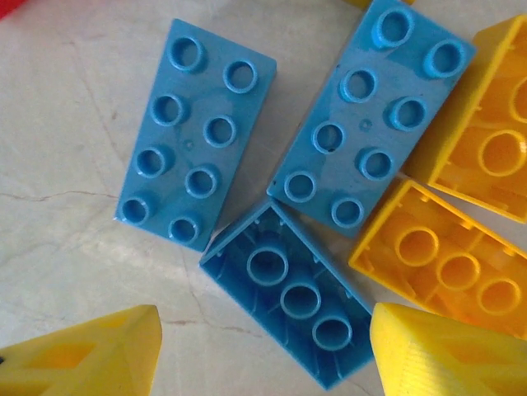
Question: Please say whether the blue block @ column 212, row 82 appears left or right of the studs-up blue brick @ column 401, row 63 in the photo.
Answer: Left.

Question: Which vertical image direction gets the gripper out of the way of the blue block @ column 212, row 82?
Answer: Down.

